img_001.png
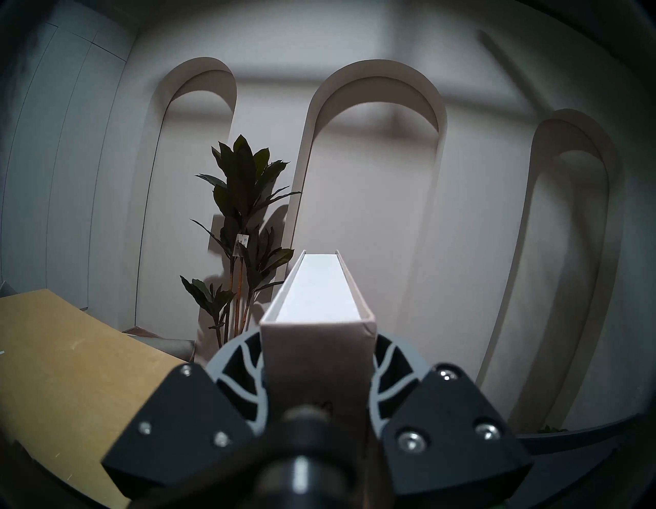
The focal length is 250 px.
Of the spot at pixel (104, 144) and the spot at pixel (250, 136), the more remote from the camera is the spot at pixel (104, 144).
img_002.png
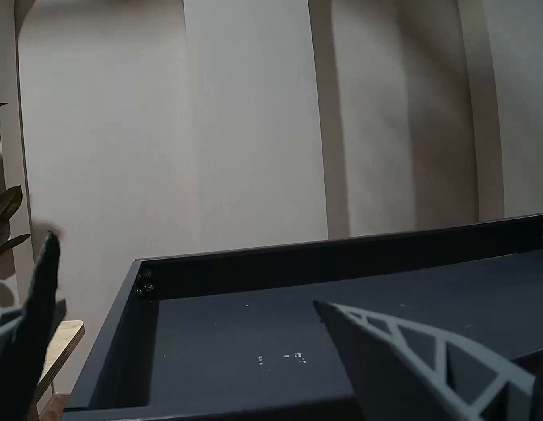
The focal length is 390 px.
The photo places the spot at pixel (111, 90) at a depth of 1.60 meters.
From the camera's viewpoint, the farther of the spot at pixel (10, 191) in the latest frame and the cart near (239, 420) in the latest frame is the spot at pixel (10, 191) in the latest frame.
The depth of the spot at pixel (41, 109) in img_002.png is 1.55 meters.
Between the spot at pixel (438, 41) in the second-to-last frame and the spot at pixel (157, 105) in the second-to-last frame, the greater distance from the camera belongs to the spot at pixel (157, 105) in the second-to-last frame.
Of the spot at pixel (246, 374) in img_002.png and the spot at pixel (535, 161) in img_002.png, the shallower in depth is the spot at pixel (246, 374) in img_002.png.
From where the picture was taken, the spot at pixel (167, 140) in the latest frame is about 1.65 meters away.
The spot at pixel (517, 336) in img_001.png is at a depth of 1.43 meters.
